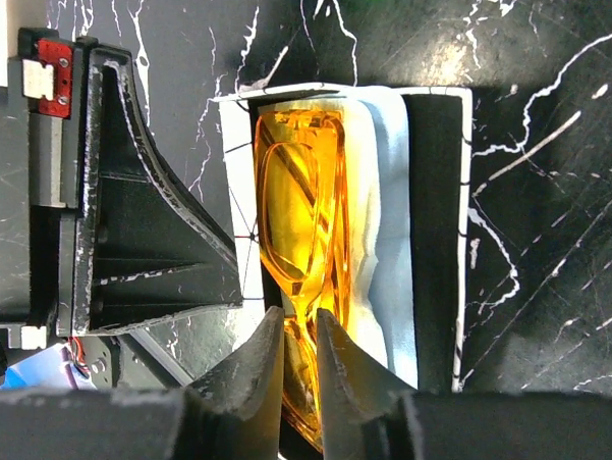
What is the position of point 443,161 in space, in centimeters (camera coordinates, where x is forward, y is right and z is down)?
(12.4, 4.3, -2.1)

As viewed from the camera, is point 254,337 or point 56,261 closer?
point 254,337

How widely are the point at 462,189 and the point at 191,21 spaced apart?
0.138m

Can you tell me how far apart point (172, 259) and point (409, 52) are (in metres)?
0.110

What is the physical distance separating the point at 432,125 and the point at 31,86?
11.1 cm

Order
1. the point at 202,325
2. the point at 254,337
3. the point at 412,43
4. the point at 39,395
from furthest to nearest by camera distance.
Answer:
the point at 202,325 → the point at 412,43 → the point at 254,337 → the point at 39,395

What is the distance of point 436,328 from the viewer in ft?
0.476

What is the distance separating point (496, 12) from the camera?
0.108m

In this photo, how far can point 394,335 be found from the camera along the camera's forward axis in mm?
140

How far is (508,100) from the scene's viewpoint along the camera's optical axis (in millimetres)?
113

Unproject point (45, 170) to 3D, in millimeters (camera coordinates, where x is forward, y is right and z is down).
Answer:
(111, -73, -17)

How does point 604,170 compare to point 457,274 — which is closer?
point 604,170

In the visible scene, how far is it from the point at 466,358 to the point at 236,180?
107mm

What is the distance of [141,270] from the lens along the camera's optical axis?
5.81 inches

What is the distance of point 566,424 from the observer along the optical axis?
31mm

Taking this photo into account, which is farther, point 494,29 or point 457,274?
point 457,274

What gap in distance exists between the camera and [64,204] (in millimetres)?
116

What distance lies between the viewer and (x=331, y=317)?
110 mm

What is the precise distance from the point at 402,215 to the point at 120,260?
10.0cm

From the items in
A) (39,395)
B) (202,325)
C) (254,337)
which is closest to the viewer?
(39,395)

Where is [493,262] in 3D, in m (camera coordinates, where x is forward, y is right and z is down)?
(0.130, 0.061, 0.011)

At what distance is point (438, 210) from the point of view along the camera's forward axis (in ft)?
0.428

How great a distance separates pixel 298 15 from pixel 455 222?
0.091m
